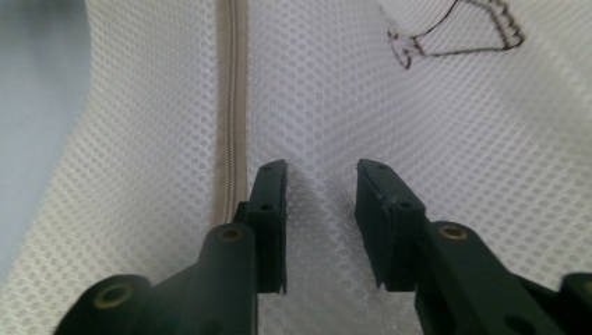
Identify the one closer to the camera: the surface at (24, 189) or the surface at (77, 204).
Answer: the surface at (77, 204)
Which has more distance from the camera: the surface at (292, 88) or the surface at (534, 35)?
Answer: the surface at (534, 35)
Estimate how far from the lens the surface at (238, 101) is. Give it in metres.
Answer: about 0.115 meters
Say the depth of the surface at (358, 296). Give it in metres.
Answer: about 0.089 meters
